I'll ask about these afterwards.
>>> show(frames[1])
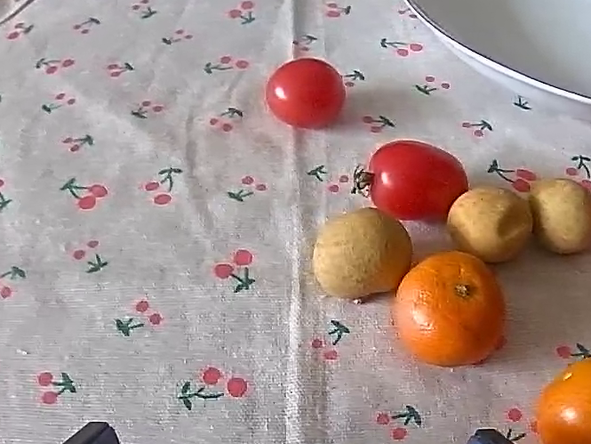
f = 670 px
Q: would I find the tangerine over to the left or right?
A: Right
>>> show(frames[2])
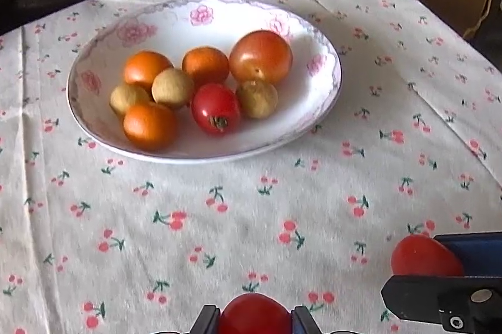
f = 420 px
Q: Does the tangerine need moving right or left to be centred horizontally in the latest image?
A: Right
